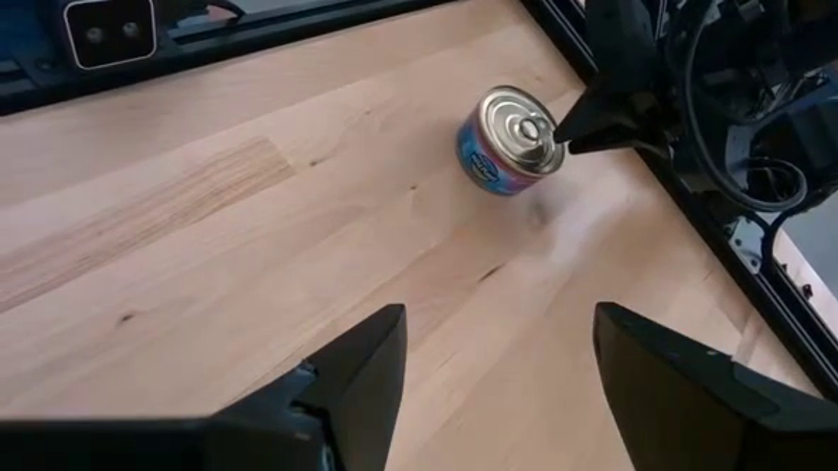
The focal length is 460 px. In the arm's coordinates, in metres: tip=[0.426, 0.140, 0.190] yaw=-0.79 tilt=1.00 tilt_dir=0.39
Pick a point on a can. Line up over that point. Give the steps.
Can: pixel (511, 154)
Where the gripper would land: (293, 437)
Error right in the picture ≈ 0.119 m
Error up in the picture ≈ 0.212 m
Picture right, in the arm's axes = (cos(yaw), sin(yaw)) = (cos(-0.79), sin(-0.79)) = (0.704, -0.710)
Picture up, in the arm's axes = (-sin(yaw), cos(yaw)) = (0.710, 0.704)
Move = error right · picture right + error up · picture up = 0.119 · (0.704, -0.710) + 0.212 · (0.710, 0.704) = (0.234, 0.065) m
Goal = tip + move = (0.426, 0.140) + (0.234, 0.065) = (0.660, 0.205) m
Distance to move = √(0.234² + 0.065²) = 0.243 m
Already lined up (within 0.02 m)? 0.243 ≥ 0.02, so no
